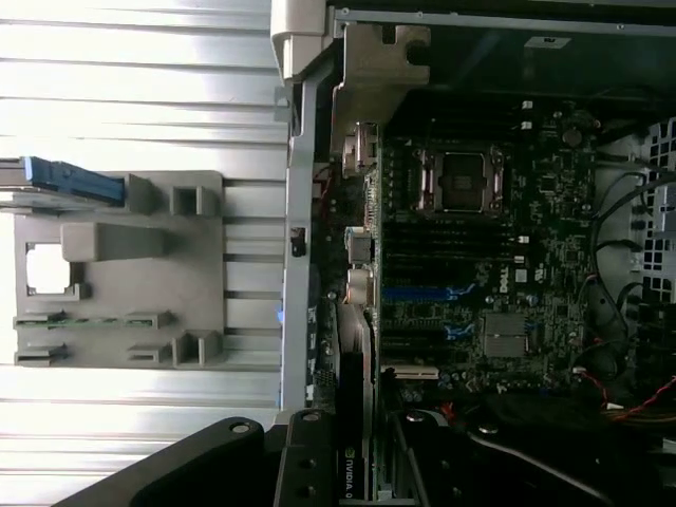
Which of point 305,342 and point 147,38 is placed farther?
point 147,38

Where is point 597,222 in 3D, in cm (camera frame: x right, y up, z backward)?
(26.6, 3.7, -42.2)

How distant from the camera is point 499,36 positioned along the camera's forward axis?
12.01 inches

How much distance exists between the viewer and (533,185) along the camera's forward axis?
0.432 metres

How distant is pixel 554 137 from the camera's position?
43.1cm

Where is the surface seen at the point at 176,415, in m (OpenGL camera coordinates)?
(-0.175, -0.172, -0.451)

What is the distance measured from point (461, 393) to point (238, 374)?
0.238 metres

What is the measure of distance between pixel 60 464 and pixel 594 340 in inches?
23.30

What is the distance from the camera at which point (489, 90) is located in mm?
419

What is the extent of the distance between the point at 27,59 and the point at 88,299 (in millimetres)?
264

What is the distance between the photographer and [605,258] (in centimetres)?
44.8

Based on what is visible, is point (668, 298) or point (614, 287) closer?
point (668, 298)

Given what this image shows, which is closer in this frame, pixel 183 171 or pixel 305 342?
pixel 305 342

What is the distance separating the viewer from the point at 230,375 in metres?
0.452

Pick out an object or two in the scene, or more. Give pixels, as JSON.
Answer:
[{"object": "gpu", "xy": [355, 423]}]

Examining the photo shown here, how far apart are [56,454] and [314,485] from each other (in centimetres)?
51.2

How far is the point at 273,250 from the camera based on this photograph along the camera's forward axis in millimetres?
449

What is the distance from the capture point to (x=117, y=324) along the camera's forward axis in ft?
1.380
